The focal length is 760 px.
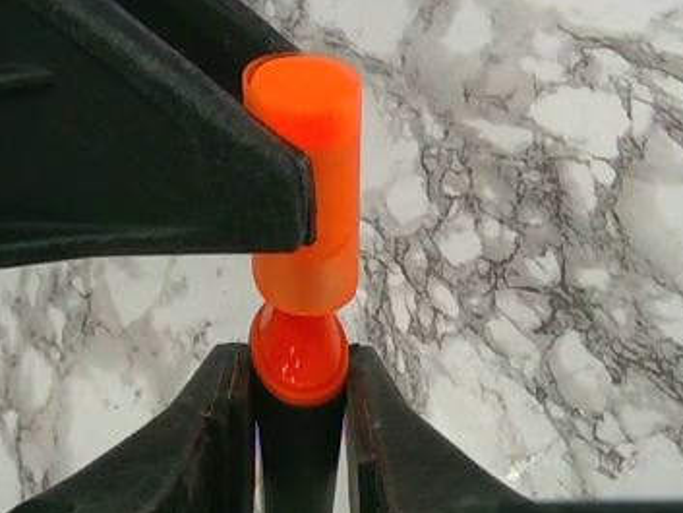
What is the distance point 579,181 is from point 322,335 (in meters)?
0.305

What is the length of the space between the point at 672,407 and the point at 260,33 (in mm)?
277

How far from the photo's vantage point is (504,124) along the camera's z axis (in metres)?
0.428

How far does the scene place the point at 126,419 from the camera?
411 millimetres

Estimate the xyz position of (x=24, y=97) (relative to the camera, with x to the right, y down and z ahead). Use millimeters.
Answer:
(-39, -20, 93)

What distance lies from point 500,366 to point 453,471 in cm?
28.2

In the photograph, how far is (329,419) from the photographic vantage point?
0.128 m

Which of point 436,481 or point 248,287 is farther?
point 248,287

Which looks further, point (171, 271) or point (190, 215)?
point (171, 271)

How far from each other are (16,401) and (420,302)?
0.810ft

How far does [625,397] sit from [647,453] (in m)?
0.026

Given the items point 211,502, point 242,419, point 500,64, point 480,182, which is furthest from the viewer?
point 500,64

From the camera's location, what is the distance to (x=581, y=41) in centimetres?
44.0

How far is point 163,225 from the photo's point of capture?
0.324 feet

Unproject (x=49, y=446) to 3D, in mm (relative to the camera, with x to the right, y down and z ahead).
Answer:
(-163, 106, 419)

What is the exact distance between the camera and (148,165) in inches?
3.75

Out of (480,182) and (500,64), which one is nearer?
(480,182)

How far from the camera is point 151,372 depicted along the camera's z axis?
0.422 metres

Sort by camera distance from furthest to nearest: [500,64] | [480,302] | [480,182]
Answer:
[500,64], [480,182], [480,302]

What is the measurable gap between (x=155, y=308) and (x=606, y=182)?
25.9 cm

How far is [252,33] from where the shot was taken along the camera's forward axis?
0.114 meters

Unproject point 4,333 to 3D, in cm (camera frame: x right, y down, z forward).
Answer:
(-21.3, 4.9, 47.4)

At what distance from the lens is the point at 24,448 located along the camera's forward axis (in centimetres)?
42.4
